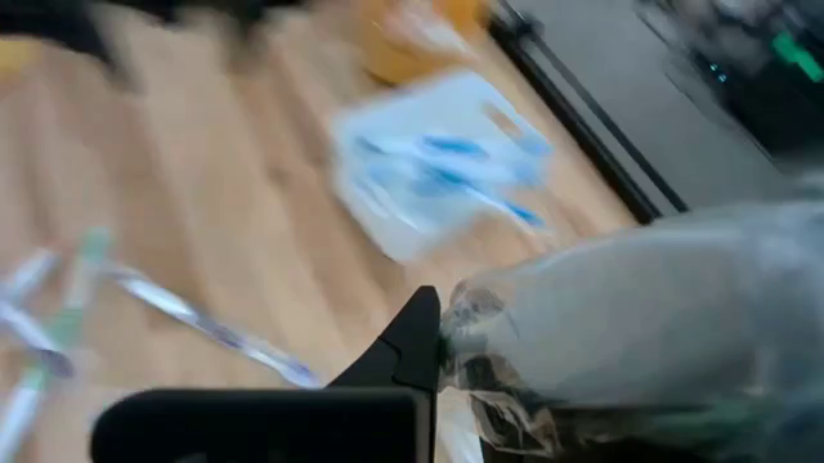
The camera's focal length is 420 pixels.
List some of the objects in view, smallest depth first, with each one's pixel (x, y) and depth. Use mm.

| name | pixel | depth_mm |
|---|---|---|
| blue and white toothbrush | [135, 283] | 339 |
| orange container | [402, 41] | 468 |
| white plastic cutting board | [461, 103] | 471 |
| black electronic device | [764, 62] | 2465 |

